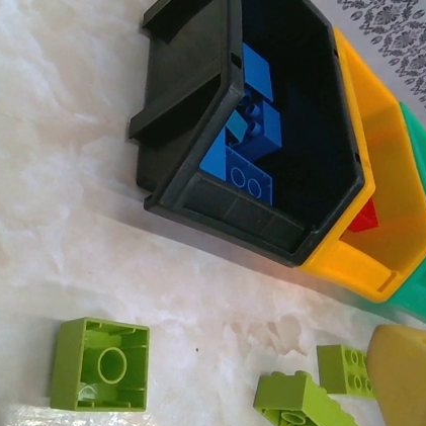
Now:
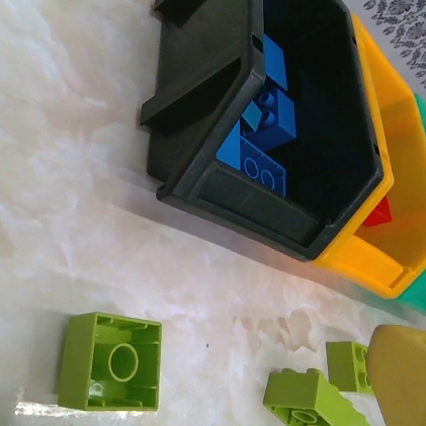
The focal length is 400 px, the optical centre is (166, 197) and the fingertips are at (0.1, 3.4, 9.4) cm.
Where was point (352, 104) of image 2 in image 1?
[334, 114]
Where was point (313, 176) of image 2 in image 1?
[298, 184]
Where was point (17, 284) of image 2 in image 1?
[11, 292]
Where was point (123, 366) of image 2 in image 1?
[112, 369]
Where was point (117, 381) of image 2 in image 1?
[106, 383]
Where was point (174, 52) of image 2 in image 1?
[162, 67]
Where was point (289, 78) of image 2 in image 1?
[275, 89]
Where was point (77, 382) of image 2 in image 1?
[67, 385]
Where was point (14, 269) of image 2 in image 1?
[8, 278]
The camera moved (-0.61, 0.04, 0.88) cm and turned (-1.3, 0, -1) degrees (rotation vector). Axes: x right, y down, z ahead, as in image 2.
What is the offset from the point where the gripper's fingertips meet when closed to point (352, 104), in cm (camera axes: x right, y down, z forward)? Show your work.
In image 1: (334, 114)
Lens distortion: small
Corrected for the turn = (334, 114) rotated by (1.3, 0, 1) degrees = (336, 107)
Disparity in x = 336 - 352 = -16 px
Pixels from centre = 336 - 166 = 170 px
Depth = (focal length * move right - pixels from centre * move ahead) / disparity = (400 * (-0.61) - 170 * 0.88) / (-16) = (-244 - 149.6) / (-16) = -393.6 / (-16) = 24.6 cm
Right of the camera: about 11.6 cm
Down from the camera: about -5.8 cm
Offset = (right, down, depth) - fingertips = (11.6, -5.8, 24.6) - (0.1, 3.4, 9.4) = (11.5, -9.2, 15.2) cm
If I closed now, would that point be between the fingertips? no
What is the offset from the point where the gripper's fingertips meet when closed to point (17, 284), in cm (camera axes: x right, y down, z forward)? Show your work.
In image 1: (11, 292)
Lens distortion: small
Corrected for the turn = (11, 292) rotated by (1.3, 0, 1) degrees = (10, 280)
Disparity in x = 10 - 17 = -7 px, too small to triangulate
Depth: about 14.9 cm
Right of the camera = (x - centre x) * depth / focal length = (17 - 166) * 14.9 / 400 = -5.6 cm
Down from the camera = (y - centre y) * depth / focal length = (284 - 197) * 14.9 / 400 = 3.2 cm
Offset = (right, down, depth) - fingertips = (-5.6, 3.2, 14.9) - (0.1, 3.4, 9.4) = (-5.7, -0.2, 5.5) cm
If I closed now, would that point be between the fingertips? no
